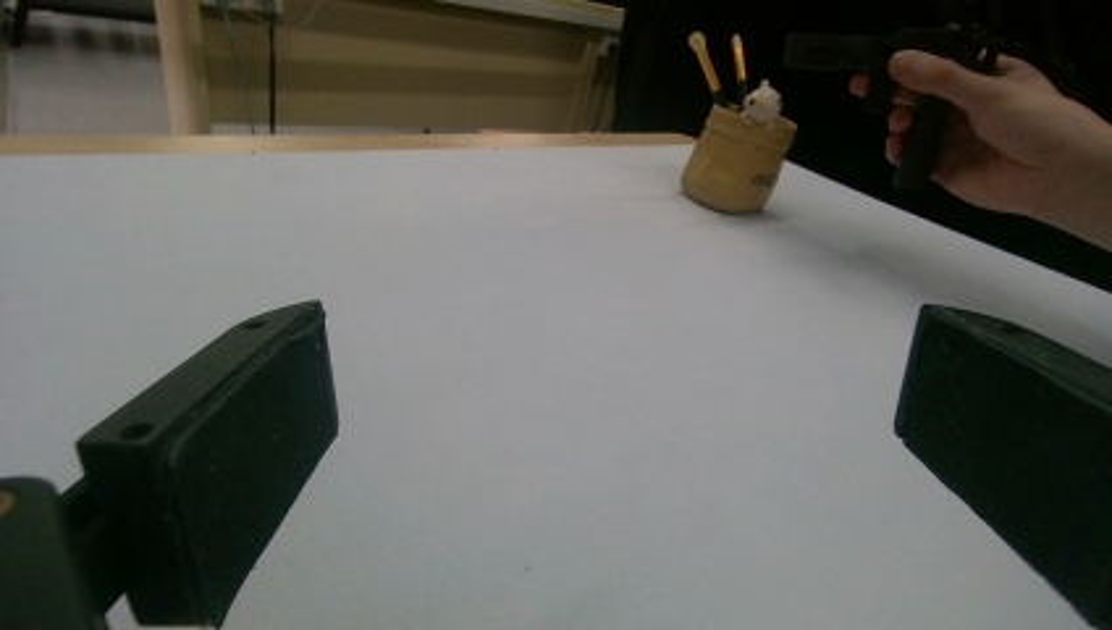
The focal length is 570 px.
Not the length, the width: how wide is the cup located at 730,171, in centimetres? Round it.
7 cm
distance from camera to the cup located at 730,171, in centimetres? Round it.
46 cm
